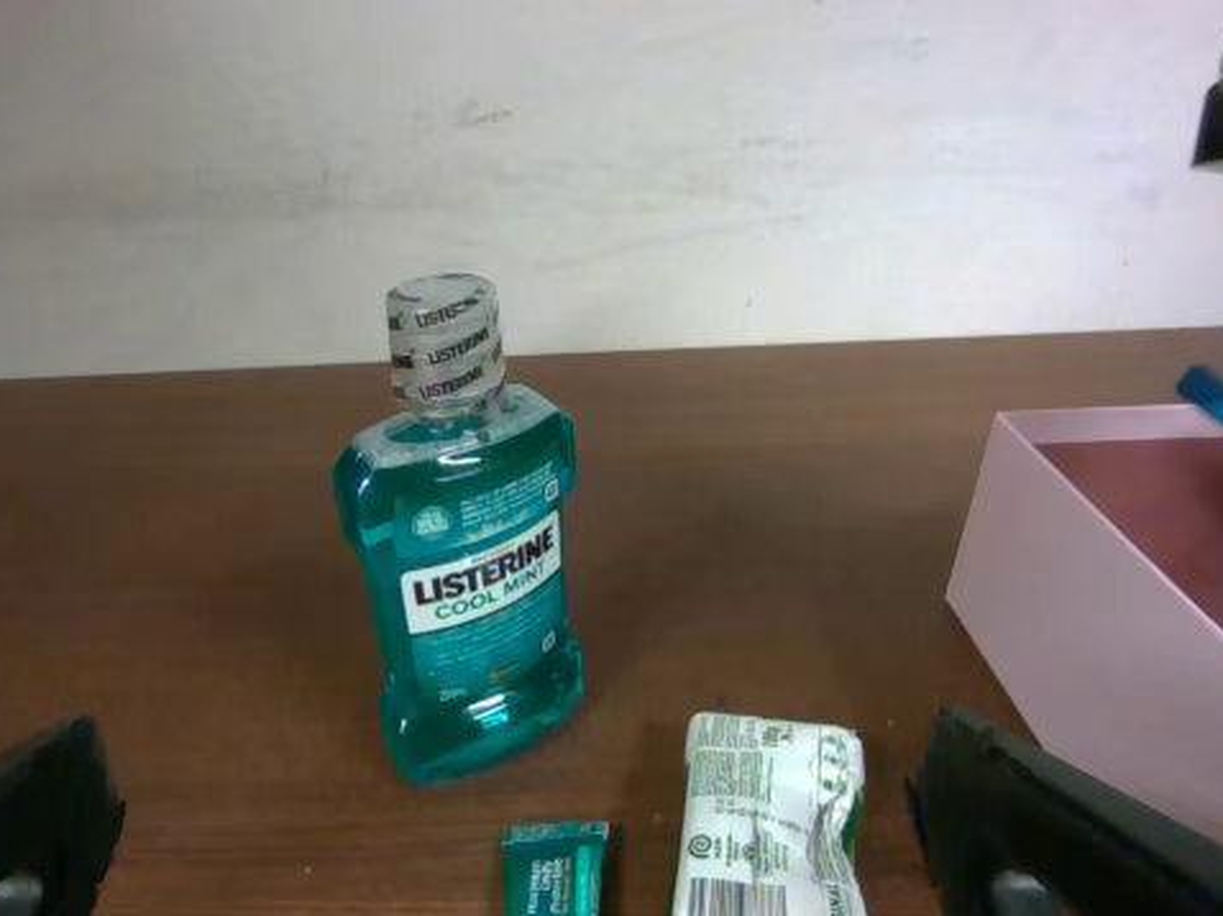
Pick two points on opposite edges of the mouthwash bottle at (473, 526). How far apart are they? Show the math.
True size ≈ 6.9 cm
Opposite edges: (345, 531), (562, 523)
Size in the image = sqrt((562 - 345)^2 + (531 - 523)^2) = 217 px
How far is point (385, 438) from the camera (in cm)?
24.1
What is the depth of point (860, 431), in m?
0.500
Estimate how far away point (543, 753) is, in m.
0.305
